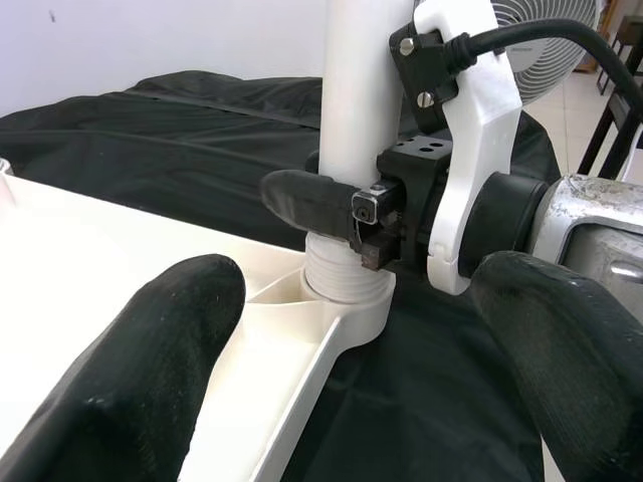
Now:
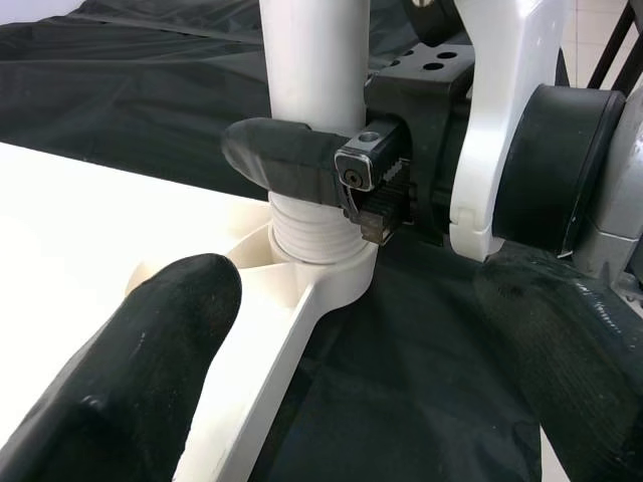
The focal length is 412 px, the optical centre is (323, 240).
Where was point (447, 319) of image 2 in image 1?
[458, 355]
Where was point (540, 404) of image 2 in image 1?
on the gripper
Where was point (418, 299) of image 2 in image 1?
[432, 337]
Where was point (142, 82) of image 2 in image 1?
[191, 149]
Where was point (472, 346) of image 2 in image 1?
[480, 378]
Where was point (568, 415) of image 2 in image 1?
on the gripper
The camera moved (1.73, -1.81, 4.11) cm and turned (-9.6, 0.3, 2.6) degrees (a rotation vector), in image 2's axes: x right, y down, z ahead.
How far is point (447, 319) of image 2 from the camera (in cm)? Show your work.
In image 1: (458, 355)
Lens distortion: small
With the camera's turn undone = (458, 355) rotated by (9.6, -0.3, -2.6) degrees = (455, 277)
Disparity in y = 277 - 319 = -42 px
Pixels from centre = 277 - 240 = 37 px
Depth = (focal length × move down - pixels from centre × move ahead) / disparity = (412 × (-1.81) - 37 × 4.11) / (-42) = (-745.72 - 152.07) / (-42) = -897.79 / (-42) = 21.4 cm
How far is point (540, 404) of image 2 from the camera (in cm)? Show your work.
In image 1: it moves with the camera, so can't triangulate
Estimated depth ≈ 7.6 cm
